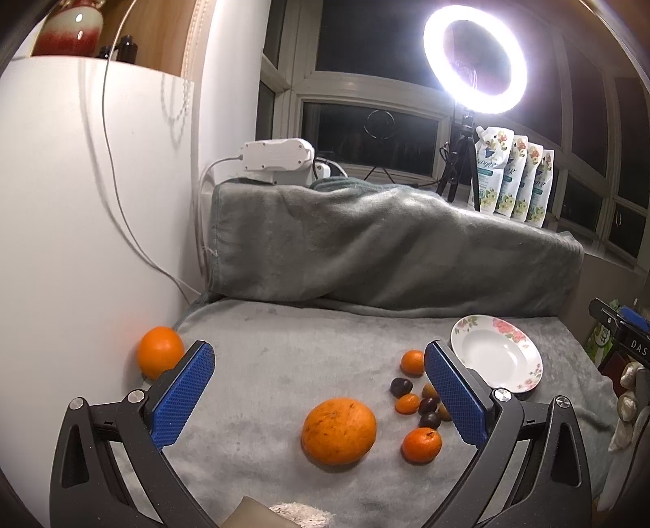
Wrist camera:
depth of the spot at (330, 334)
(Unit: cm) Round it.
37 cm

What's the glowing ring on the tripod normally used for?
It's a ring light, used to give even lighting for photos or video.

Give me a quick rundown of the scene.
A gripper with blue pads is over a surface draped in grey fabric, with orange fruits, small dark and brown round items and a white plate on it. Behind it are windows that look dark outside, a lit ring light on a tripod and a row of white pouches on the ledge. A white power strip and cables are on the left.

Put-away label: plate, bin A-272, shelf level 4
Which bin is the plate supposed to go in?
Bin A-272

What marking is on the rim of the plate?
The white rim has a pink and red floral design with some green leaves.

